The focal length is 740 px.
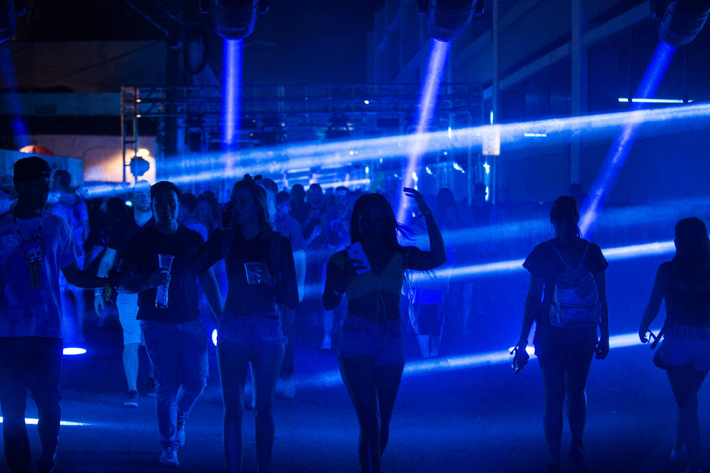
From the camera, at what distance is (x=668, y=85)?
1093 centimetres

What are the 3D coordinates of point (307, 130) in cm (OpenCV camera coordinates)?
(-218, -487, 3406)

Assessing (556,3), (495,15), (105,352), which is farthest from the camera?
(495,15)

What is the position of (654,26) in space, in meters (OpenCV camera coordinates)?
(4.51, -3.18, 11.23)

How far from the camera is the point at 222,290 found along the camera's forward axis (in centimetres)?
794

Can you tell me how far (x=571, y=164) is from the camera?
14594 mm

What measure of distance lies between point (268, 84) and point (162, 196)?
50.9ft

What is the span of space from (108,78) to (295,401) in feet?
111

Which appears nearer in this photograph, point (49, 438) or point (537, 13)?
point (49, 438)

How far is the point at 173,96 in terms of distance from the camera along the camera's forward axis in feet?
68.2

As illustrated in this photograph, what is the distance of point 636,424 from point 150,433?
3.96 metres

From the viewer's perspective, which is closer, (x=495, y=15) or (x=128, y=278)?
(x=128, y=278)

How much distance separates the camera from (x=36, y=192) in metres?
4.22

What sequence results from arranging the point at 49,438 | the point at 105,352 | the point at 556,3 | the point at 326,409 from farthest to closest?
the point at 556,3
the point at 105,352
the point at 326,409
the point at 49,438

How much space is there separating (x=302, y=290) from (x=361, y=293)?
1.67 metres

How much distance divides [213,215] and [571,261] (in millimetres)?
6201

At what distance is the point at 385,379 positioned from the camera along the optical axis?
170 inches

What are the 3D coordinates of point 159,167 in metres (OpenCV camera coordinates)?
(-7.35, -2.58, 27.97)

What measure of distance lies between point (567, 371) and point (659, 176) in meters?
7.34

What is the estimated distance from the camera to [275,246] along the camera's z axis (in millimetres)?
4449

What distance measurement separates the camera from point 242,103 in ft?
68.5

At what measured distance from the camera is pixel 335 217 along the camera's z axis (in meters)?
10.1

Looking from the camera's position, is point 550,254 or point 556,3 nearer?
point 550,254
